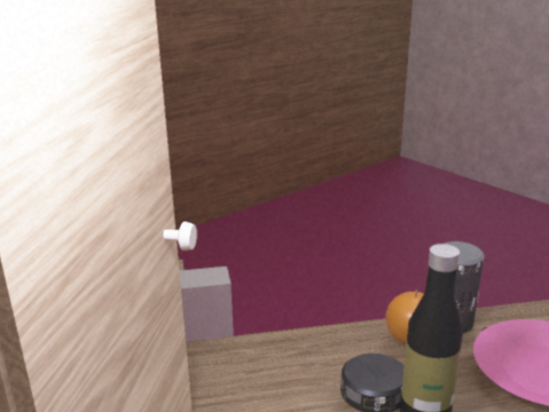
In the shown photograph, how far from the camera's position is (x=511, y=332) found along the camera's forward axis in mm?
916

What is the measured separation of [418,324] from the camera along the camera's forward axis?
2.305 ft

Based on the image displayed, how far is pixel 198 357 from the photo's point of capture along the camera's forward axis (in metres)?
0.897

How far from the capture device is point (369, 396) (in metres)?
0.773

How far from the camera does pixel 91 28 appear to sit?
47.6 cm

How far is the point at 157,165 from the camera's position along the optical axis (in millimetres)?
619
